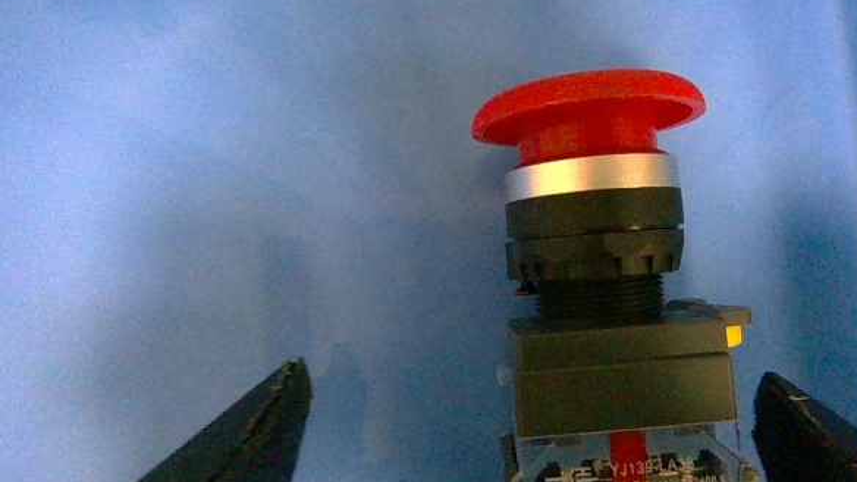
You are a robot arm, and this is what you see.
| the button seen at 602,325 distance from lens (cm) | 8.4 |
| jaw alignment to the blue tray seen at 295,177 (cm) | 4.4 to the left; 2.1 up |
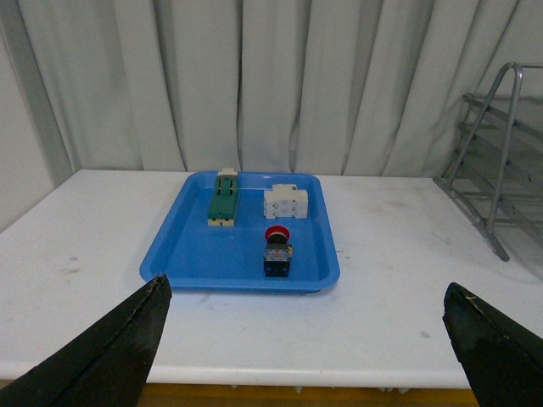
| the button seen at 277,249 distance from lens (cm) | 47.1 |
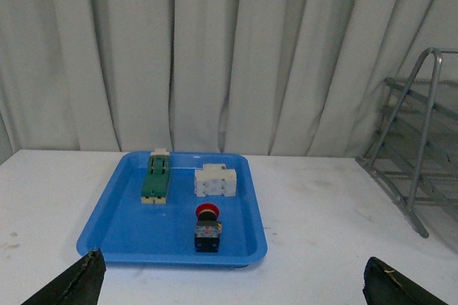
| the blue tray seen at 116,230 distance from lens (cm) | 50.6 |
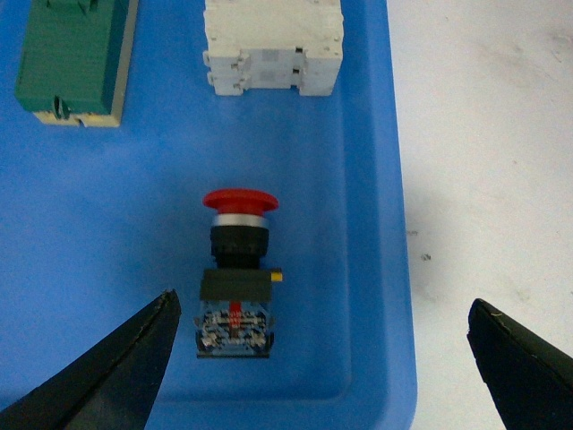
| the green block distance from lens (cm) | 17.9 |
